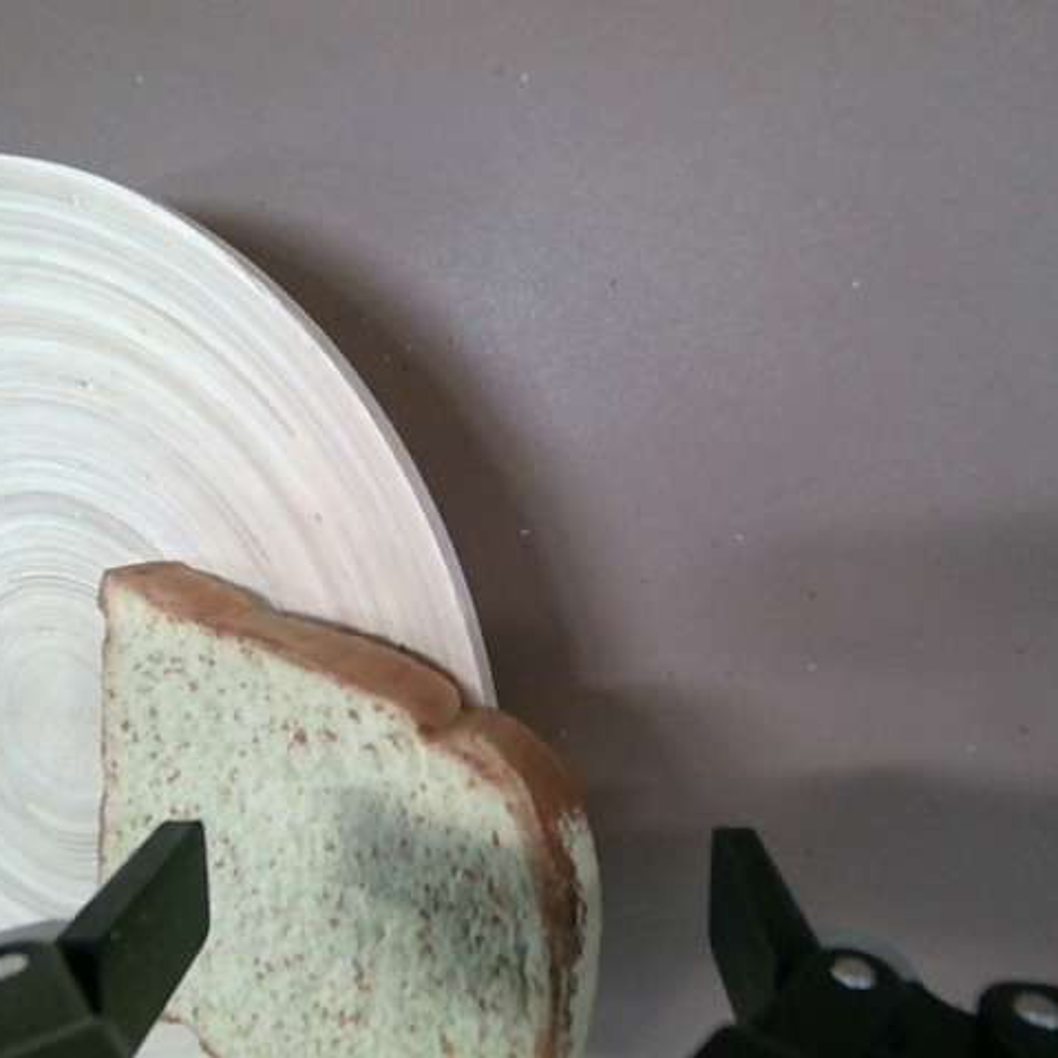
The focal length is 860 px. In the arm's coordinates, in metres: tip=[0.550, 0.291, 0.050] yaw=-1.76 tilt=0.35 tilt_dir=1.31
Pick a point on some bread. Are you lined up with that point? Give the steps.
Bread: pixel (343, 864)
Going straight down, the gripper lands at: (466, 844)
Error right in the picture ~ -0.027 m
Error up in the picture ~ -0.008 m
Picture right, in the arm's axes = (cos(yaw), sin(yaw)) = (cos(-1.76), sin(-1.76)) = (-0.188, -0.982)
Picture up, in the arm's axes = (-sin(yaw), cos(yaw)) = (0.982, -0.188)
Move = error right * picture right + error up * picture up = -0.027 * (-0.188, -0.982) + (-0.008) * (0.982, -0.188) = (-0.003, 0.028) m
New position = tip + move = (0.550, 0.291) + (-0.003, 0.028) = (0.547, 0.319) m
Length of the move = sqrt((-0.003)**2 + 0.028**2) = 0.028 m
Lined up (within 0.02 m)? 0.028 >= 0.02, so no
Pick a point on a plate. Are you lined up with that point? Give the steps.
Plate: pixel (12, 509)
Going straight down, the gripper lands at: (466, 844)
Error right in the picture ~ -0.146 m
Error up in the picture ~ 0.062 m
Picture right, in the arm's axes = (cos(yaw), sin(yaw)) = (cos(-1.76), sin(-1.76)) = (-0.188, -0.982)
Picture up, in the arm's axes = (-sin(yaw), cos(yaw)) = (0.982, -0.188)
Move = error right * picture right + error up * picture up = -0.146 * (-0.188, -0.982) + 0.062 * (0.982, -0.188) = (0.088, 0.132) m
New position = tip + move = (0.550, 0.291) + (0.088, 0.132) = (0.638, 0.423) m
Length of the move = sqrt(0.088**2 + 0.132**2) = 0.159 m
Lined up (within 0.02 m)? 0.159 >= 0.02, so no
